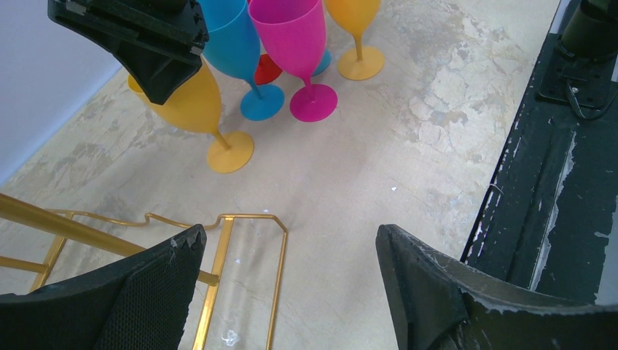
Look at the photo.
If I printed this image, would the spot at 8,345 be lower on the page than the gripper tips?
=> yes
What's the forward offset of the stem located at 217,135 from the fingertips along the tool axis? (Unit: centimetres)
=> about 24.7 cm
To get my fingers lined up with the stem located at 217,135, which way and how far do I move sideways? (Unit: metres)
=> left 0.122 m
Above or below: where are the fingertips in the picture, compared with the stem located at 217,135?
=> below
